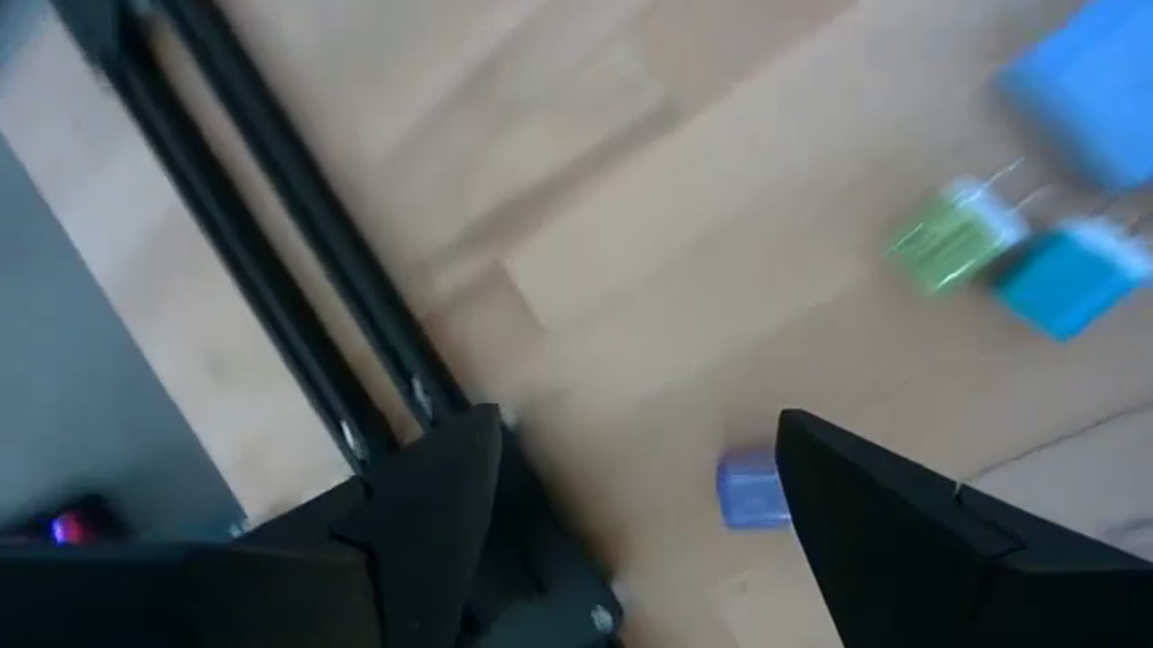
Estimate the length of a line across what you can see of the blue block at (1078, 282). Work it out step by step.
Physical span: about 3.0 cm
Endpoints: (1043, 237), (1102, 312)
Span in the image = sqrt((1102 - 1043)^2 + (312 - 237)^2) = 95 px
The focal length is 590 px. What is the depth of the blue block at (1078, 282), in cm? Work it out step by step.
Depth = focal length * physical span / span in the image = 590 * 3.0 / 95 = 18.6 cm
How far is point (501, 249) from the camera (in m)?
0.29
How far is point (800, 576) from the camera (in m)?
0.27
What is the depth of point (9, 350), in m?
1.62
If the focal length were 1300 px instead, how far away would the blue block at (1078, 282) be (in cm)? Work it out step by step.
Depth = focal length * physical span / span in the image = 1300 * 3.0 / 95 = 41.1 cm
